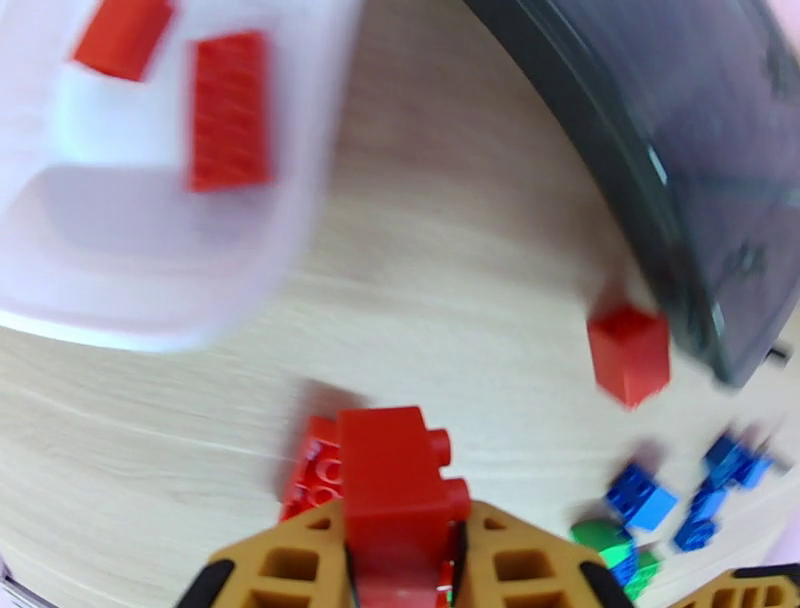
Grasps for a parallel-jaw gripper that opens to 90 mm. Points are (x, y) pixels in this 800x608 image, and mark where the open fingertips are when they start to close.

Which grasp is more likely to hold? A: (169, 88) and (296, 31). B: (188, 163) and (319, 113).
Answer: A

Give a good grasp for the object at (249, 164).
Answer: [[195, 211], [266, 28]]

